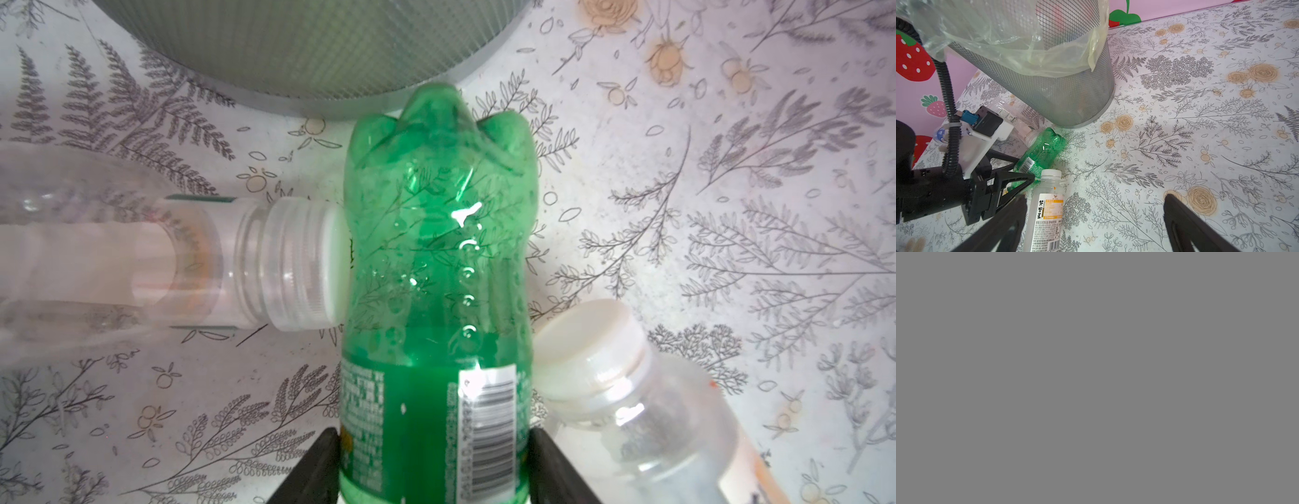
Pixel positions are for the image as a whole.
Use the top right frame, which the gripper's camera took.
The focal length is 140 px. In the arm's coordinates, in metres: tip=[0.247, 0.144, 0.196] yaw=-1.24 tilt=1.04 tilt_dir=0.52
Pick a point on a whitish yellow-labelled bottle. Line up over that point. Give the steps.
Whitish yellow-labelled bottle: at (1048, 209)
Spot straight below the gripper: (1125, 209)
Gap right in the image ≈ -0.121 m
Gap up in the image ≈ 0.000 m
Image right, in the arm's axes = (cos(yaw), sin(yaw)) = (cos(-1.24), sin(-1.24)) = (0.325, -0.946)
Image up, in the arm's axes = (-sin(yaw), cos(yaw)) = (0.946, 0.325)
Move = gap right × image right + gap up × image up = -0.121 × (0.325, -0.946) + 0.000 × (0.946, 0.325) = (-0.039, 0.114) m
New position = tip + move = (0.247, 0.144) + (-0.039, 0.114) = (0.208, 0.258) m
Distance to move = √((-0.039)² + 0.114²) = 0.120 m
Lined up before the move (within 0.02 m)? 0.120 ≥ 0.02, so no
